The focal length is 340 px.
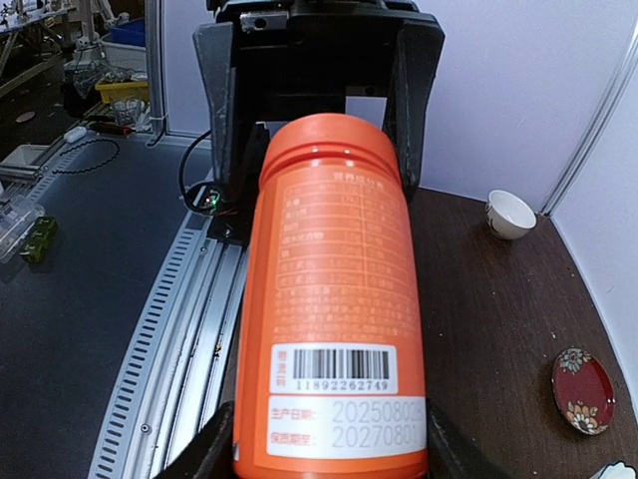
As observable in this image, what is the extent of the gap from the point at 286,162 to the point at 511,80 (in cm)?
71.4

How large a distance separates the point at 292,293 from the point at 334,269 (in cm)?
1.1

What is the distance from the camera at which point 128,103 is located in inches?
28.01

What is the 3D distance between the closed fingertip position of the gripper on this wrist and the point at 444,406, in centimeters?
36.6

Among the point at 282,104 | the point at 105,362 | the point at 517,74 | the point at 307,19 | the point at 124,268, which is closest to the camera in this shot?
the point at 307,19

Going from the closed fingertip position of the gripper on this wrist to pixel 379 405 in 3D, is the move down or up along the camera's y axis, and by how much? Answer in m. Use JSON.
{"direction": "up", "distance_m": 0.020}

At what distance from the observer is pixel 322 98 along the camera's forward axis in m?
0.17

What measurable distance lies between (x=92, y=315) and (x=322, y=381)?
450 millimetres

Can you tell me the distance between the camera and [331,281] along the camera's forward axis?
75 mm

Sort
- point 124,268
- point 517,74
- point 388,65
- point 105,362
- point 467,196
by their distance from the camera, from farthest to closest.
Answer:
point 467,196 > point 517,74 > point 124,268 > point 105,362 > point 388,65

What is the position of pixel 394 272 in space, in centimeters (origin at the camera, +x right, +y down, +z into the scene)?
(1.7, 0.9, 8.2)

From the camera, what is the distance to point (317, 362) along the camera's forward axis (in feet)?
0.22

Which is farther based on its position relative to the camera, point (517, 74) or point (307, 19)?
point (517, 74)

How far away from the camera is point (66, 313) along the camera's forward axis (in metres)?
0.37

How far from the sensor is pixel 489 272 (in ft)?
1.87

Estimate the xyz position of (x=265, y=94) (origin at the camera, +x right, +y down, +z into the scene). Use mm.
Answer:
(-31, -75, 166)

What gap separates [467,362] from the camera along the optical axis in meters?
0.43

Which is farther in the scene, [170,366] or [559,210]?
[559,210]

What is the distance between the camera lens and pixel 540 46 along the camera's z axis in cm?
52.7

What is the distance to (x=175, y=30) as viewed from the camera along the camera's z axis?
554mm

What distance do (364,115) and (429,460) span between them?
2.257 feet

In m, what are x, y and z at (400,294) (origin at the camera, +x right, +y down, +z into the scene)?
(0.019, 0.014, 0.080)

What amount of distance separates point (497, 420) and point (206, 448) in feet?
1.47

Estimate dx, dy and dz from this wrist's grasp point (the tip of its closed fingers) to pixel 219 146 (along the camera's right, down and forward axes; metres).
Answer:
(-0.040, -0.088, 0.026)

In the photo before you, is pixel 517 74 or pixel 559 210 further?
pixel 559 210

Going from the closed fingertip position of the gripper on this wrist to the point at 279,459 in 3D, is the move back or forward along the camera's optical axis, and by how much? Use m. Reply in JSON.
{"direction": "back", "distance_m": 0.034}
